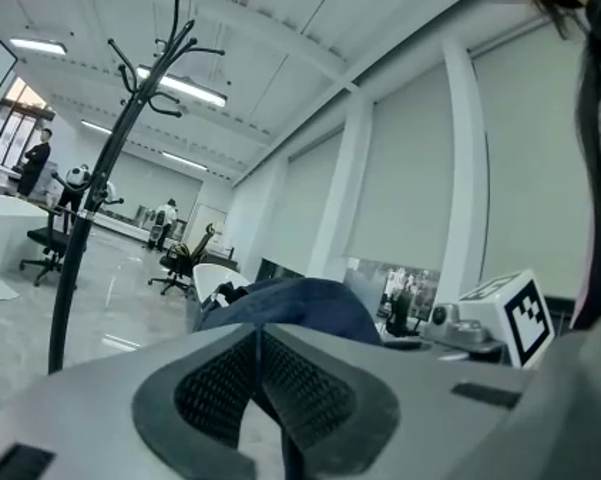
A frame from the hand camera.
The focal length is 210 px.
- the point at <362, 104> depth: 172.8 cm
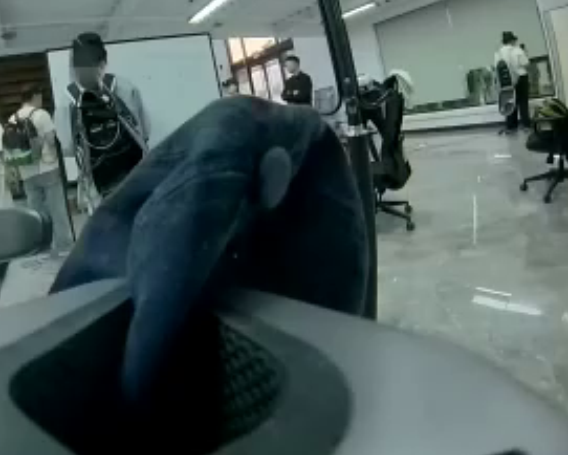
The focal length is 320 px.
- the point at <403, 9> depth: 498.1 cm
